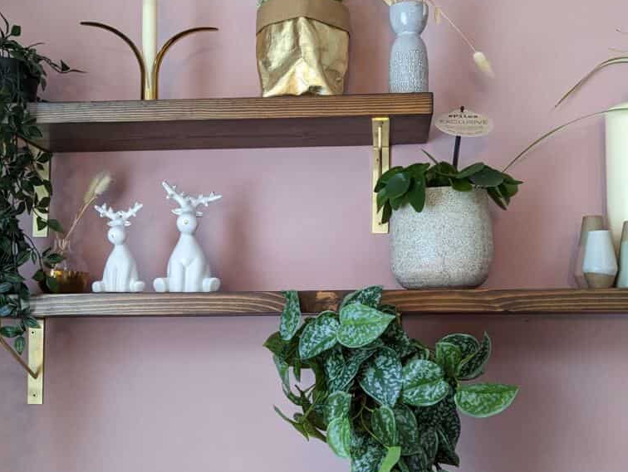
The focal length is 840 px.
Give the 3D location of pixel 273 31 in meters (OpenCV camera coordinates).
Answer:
(-0.07, -0.33, 1.37)

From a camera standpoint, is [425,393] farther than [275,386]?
No

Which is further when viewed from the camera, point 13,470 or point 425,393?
point 13,470

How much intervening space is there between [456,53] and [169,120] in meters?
0.52

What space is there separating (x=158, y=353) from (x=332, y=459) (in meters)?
0.35

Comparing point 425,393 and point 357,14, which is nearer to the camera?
point 425,393

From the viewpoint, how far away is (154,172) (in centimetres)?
148

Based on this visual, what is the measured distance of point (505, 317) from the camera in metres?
1.39

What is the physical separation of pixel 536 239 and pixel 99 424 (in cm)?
81

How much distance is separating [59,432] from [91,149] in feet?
1.64

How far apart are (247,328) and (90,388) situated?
294 millimetres

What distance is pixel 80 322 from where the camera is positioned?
1.45m

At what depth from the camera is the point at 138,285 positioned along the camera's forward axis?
135 cm

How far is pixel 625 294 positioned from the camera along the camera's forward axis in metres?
1.23

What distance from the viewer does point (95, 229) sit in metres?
1.47

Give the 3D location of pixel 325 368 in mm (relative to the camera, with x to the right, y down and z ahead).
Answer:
(15, 187, 1165)

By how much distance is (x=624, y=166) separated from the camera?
1.38 metres

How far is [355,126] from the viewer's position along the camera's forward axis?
4.57 ft

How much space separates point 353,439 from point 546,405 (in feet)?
1.37

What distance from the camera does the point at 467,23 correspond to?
4.89ft

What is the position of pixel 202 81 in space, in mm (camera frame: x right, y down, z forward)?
(-199, -273, 1503)
